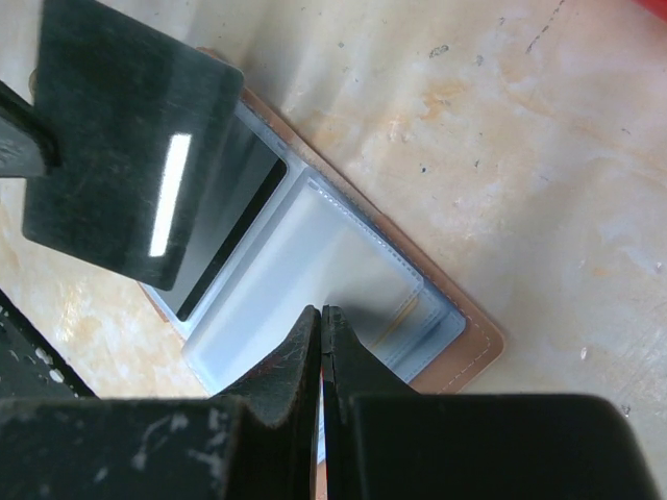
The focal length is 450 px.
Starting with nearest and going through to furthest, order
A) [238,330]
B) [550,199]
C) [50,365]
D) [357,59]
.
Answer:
[550,199]
[357,59]
[238,330]
[50,365]

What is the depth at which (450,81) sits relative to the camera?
139 millimetres

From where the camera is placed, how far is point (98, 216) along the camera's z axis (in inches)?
5.73

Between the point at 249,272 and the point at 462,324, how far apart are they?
0.261 ft

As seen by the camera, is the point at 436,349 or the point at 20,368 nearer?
the point at 436,349

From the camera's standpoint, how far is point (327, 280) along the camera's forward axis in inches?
6.13

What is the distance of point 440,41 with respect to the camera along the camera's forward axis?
0.139 m

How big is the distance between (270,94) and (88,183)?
7.2 centimetres

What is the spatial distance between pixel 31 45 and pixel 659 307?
11.95 inches

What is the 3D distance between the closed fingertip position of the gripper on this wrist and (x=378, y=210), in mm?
40

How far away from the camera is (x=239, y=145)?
0.169 metres

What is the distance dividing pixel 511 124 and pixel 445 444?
4.75 inches

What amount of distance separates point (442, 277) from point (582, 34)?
7.9cm

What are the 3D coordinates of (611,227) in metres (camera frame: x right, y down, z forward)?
(0.076, -0.006, 0.122)

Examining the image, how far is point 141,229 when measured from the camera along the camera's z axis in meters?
0.147

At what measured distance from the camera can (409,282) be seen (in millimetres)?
147

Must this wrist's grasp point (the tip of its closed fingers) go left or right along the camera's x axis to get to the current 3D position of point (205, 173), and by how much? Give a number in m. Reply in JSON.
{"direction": "left", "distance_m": 0.036}

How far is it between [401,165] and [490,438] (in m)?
0.124

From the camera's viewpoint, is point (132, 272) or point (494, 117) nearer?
point (494, 117)

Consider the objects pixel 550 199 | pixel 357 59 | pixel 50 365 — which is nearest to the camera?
pixel 550 199

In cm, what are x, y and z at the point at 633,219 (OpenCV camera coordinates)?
(8.1, -0.8, 11.9)

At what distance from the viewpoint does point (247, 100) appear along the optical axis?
169 mm

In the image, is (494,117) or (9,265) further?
(9,265)

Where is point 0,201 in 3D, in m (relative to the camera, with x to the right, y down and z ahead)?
(-0.200, -0.029, 0.270)

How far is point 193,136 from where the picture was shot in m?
0.131

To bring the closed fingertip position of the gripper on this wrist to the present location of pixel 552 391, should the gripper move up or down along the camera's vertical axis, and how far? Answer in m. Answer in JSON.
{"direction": "down", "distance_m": 0.021}

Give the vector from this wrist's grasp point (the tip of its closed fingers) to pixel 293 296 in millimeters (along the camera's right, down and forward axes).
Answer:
(-12, -5, 13)
